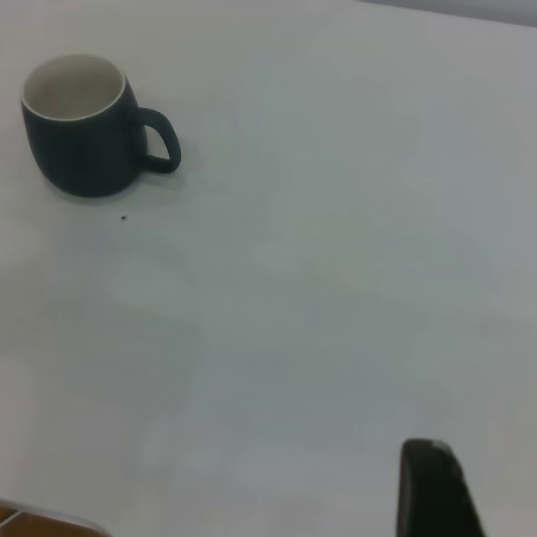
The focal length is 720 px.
Prompt: How wide do my fingers need to spread to hold the cup seen at column 85, row 118? Give it in centimetres. No need to be exact.
Response: ~9 cm.

